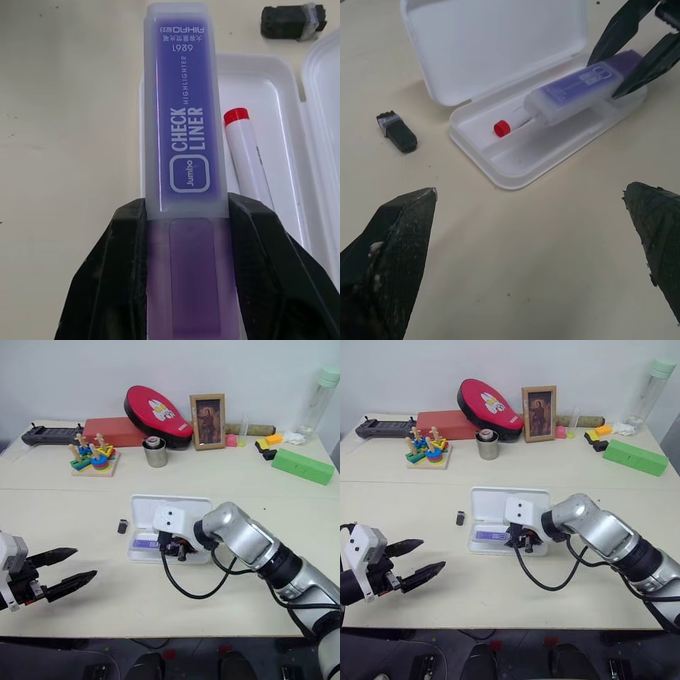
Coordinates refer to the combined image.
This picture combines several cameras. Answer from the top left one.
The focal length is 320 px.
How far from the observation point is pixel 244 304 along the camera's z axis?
0.079 m

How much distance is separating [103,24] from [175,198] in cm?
14.9

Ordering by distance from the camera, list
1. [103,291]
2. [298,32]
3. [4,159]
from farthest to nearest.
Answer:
[298,32] > [4,159] > [103,291]

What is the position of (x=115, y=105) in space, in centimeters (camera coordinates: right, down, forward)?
(-3.1, -3.7, 17.7)

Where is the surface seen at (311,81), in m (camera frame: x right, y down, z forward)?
(0.080, -0.050, 0.181)

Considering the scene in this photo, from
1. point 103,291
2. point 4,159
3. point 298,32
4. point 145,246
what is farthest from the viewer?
point 298,32

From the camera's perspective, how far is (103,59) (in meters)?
0.185

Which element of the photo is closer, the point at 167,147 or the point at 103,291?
the point at 103,291

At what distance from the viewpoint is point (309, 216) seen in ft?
0.555

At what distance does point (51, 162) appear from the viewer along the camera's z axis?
0.528ft

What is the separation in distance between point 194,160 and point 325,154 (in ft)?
0.343

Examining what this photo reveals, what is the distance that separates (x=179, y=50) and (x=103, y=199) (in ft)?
0.285

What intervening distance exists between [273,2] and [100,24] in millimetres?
123

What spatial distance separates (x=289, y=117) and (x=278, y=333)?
151 mm

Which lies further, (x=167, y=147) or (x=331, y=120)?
(x=331, y=120)

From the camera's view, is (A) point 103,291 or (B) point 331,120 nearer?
(A) point 103,291

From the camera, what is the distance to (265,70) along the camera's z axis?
0.201 metres

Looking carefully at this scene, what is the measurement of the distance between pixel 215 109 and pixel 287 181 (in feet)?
0.321

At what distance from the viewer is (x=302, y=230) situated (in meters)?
0.170

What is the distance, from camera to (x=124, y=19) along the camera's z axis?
7.77 inches

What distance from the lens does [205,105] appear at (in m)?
0.098

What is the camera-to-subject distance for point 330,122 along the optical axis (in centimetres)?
16.9

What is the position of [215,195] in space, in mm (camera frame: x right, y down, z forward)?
(13, 7, 92)
